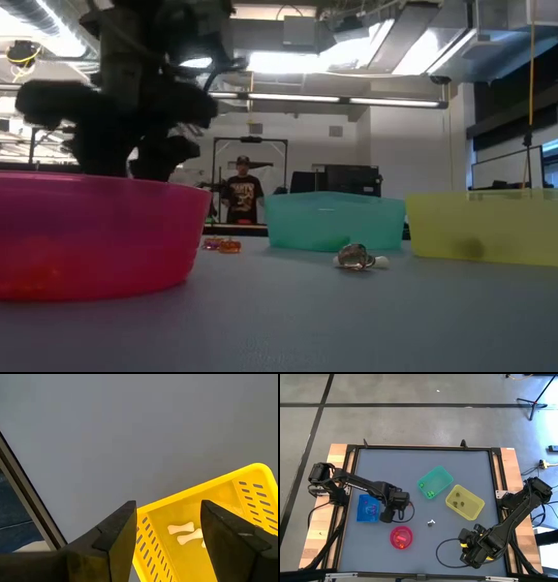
| sensor-to-slotted yellow basket at (247,498) distance (centimeters) | 18 |
| the spot at (223,544) distance from viewpoint (centimeters) | 8 |
| the spot at (252,428) camera depth (centimeters) | 18 |
| range the spot at (223,544) to the slotted yellow basket at (247,498) (centimeters) | 12 |
| estimated depth of the spot at (237,503) (centimeters) | 19 |
| depth to the spot at (162,475) (centimeters) | 20 |
| real distance the spot at (215,464) to the spot at (162,475) (centimeters) | 5 |
| camera range to the spot at (236,409) (centimeters) | 18 |
